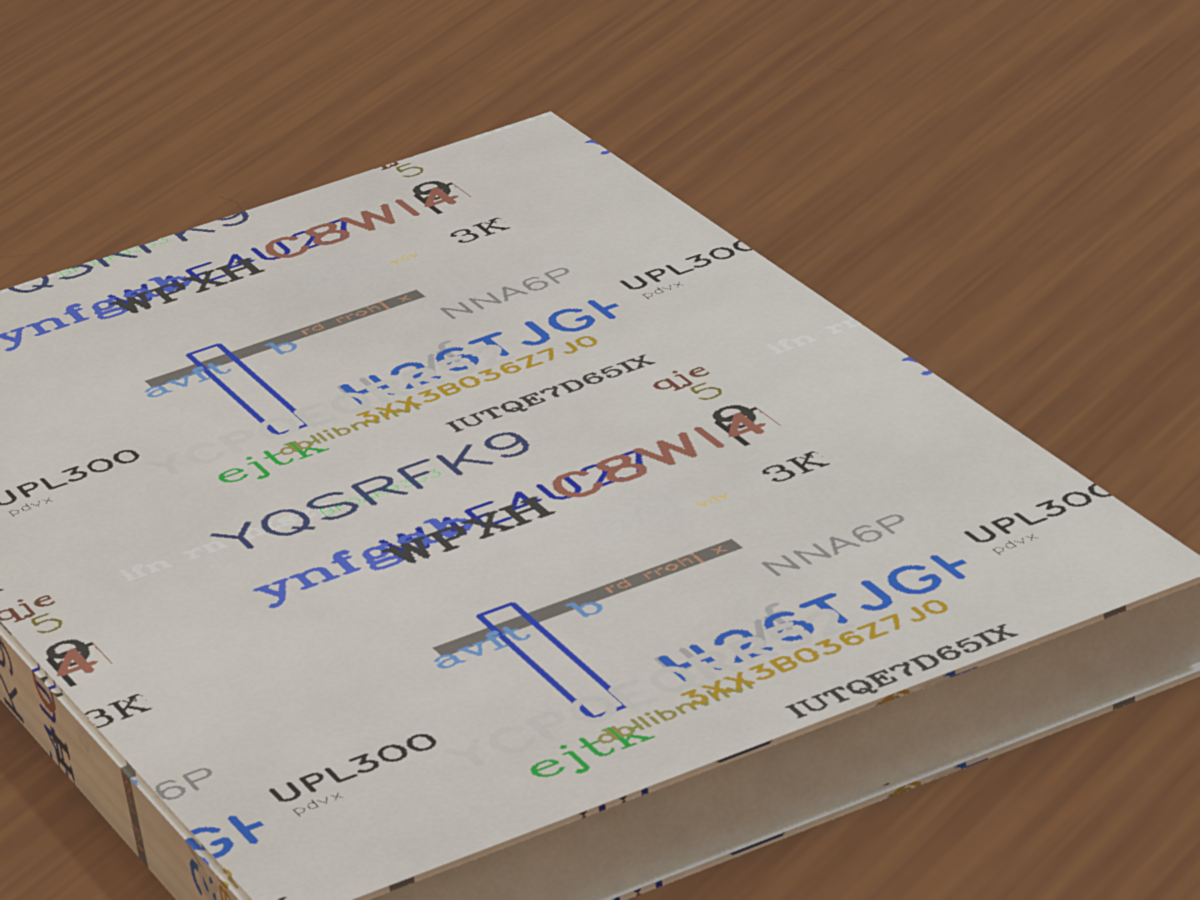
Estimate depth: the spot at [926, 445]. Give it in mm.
753 mm
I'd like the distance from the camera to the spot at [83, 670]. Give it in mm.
726 mm
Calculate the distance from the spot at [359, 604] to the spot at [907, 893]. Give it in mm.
104 mm
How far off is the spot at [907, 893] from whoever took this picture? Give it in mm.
673 mm
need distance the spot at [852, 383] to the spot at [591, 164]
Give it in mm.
104 mm
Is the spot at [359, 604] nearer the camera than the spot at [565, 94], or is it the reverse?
The spot at [359, 604]
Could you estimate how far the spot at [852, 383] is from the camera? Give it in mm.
774 mm
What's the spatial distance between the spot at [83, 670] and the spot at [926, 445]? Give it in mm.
132 mm
